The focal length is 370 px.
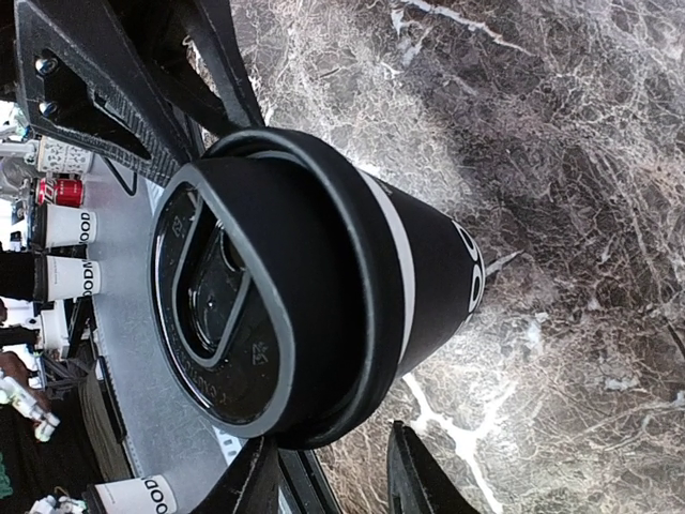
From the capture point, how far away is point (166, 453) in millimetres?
405

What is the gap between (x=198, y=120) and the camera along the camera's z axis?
12.3 centimetres

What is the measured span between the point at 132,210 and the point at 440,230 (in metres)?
0.461

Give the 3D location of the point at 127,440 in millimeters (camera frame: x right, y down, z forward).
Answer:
(-361, 322, 521)

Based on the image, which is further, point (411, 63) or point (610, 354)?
point (411, 63)

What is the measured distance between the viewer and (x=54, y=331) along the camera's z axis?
0.756 meters

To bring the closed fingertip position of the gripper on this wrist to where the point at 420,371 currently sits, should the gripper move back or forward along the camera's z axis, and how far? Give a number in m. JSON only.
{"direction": "forward", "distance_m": 0.090}

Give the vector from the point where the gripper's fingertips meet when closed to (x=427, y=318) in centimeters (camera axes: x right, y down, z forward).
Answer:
(2.5, -3.6, 0.2)

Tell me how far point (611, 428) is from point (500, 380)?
2.38 inches

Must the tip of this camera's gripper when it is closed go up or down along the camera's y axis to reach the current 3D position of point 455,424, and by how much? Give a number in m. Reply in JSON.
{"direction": "down", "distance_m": 0.034}

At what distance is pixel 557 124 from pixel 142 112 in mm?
162

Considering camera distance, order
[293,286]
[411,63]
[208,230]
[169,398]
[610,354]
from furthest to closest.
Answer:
[169,398]
[411,63]
[610,354]
[208,230]
[293,286]

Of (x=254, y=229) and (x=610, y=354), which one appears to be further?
(x=610, y=354)

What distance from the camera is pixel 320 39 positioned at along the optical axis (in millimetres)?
229

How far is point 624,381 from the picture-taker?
4.58 inches

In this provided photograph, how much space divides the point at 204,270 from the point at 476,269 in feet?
0.358

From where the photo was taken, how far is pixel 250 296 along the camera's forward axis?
0.074 metres

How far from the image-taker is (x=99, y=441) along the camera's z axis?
0.716m

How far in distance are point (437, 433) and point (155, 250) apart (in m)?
0.163

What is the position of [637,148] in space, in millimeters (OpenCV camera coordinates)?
(129, -46, 113)

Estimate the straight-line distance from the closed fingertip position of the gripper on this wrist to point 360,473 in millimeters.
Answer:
144

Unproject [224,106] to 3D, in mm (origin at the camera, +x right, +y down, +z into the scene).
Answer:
(-40, -56, 124)

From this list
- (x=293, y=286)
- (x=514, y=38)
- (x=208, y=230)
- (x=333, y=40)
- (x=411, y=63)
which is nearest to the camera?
(x=293, y=286)

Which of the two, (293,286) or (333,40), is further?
(333,40)

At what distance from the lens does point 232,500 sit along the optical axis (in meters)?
0.059

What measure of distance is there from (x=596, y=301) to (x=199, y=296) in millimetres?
151

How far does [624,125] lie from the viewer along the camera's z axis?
0.379 ft
